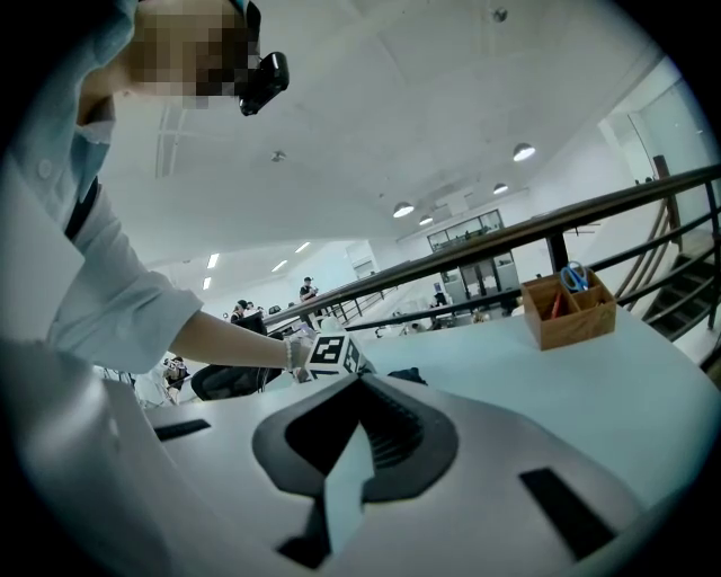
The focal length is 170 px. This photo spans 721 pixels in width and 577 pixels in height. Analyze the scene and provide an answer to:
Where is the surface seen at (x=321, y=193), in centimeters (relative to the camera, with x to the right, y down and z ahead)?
(-94.1, -219.4, 355.0)

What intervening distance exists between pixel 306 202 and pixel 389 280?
3.408m

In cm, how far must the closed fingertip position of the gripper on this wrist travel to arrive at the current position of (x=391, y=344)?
67.2

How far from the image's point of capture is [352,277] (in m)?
5.570

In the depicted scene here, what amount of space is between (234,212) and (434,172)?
5.189 m

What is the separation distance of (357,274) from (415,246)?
251.1 centimetres

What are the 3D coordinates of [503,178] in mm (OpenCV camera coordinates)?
(4818, -3795, 4250)

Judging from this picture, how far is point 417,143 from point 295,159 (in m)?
2.702

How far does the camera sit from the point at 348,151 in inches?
113.22

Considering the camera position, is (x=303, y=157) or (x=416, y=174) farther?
(x=416, y=174)

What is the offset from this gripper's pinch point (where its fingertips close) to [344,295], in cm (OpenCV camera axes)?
(-9.3, -1.6, 80.2)

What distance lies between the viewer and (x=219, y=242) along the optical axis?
7.069 feet

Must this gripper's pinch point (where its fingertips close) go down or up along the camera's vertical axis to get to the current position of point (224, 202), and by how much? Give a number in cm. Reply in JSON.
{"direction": "up", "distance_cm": 144.5}

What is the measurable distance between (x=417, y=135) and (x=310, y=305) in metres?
4.155

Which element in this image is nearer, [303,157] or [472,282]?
[303,157]

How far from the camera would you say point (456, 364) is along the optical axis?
39.1cm

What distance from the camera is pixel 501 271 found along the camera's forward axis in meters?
5.985

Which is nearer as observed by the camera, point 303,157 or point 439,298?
point 303,157

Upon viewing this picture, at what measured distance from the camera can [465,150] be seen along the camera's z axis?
3.455 m

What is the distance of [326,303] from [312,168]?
3.300 m

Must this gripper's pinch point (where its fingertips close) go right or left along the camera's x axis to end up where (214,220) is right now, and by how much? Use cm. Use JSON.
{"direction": "left", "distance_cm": 229.6}

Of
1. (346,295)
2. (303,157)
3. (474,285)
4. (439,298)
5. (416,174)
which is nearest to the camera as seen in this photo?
(346,295)

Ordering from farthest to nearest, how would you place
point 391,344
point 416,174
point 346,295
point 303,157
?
point 416,174 → point 303,157 → point 346,295 → point 391,344

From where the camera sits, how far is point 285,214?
300.2 cm

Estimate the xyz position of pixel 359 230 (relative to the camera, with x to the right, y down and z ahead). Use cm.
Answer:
(-8.1, -168.8, 476.2)

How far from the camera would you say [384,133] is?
105.04 inches

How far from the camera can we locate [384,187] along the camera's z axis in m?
4.451
